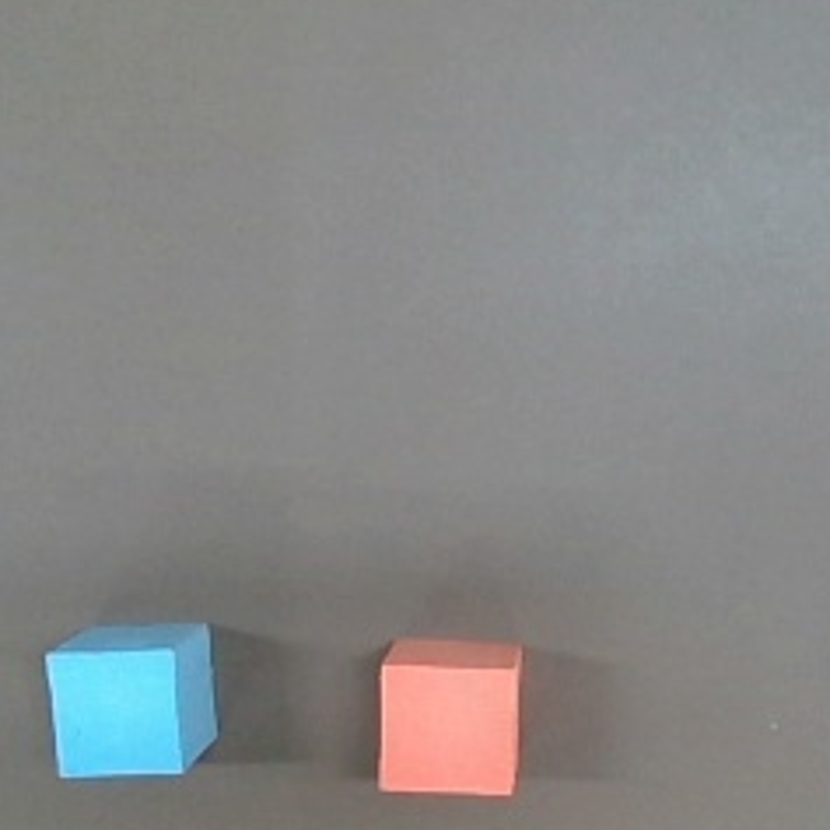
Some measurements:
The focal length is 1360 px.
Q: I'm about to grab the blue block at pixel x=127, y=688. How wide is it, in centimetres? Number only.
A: 7.1
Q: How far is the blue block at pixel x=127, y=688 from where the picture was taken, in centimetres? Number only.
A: 61.6
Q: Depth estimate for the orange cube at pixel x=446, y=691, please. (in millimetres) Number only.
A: 618
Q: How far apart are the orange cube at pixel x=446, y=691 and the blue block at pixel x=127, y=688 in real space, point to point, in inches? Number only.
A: 5.7
